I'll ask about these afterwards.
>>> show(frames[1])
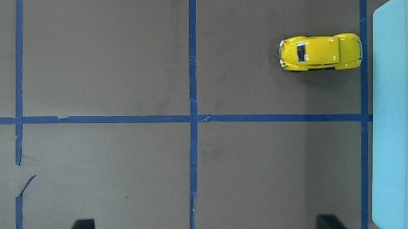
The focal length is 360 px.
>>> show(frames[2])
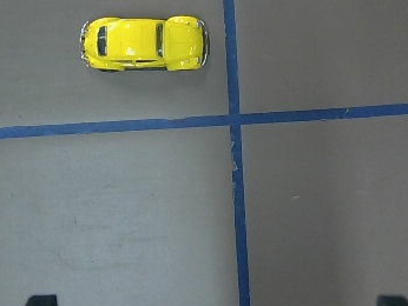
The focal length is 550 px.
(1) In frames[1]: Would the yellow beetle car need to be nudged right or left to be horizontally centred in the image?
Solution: left
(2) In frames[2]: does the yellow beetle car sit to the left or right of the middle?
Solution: left
